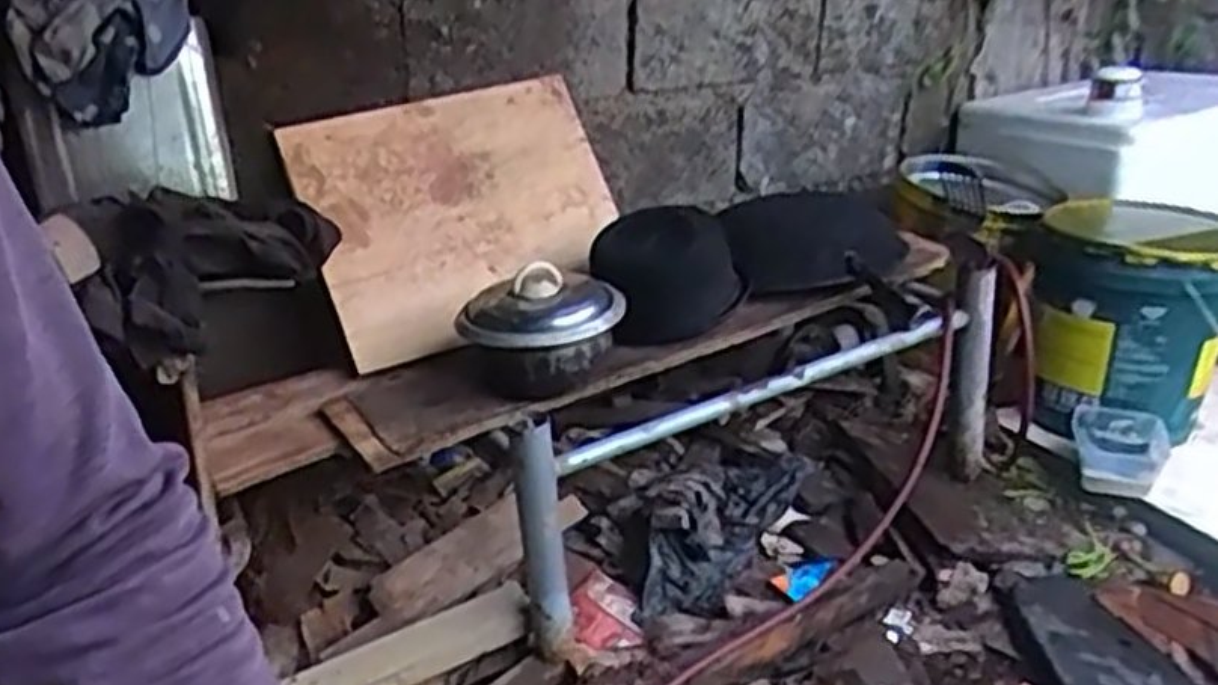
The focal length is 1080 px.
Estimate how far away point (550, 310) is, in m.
1.380
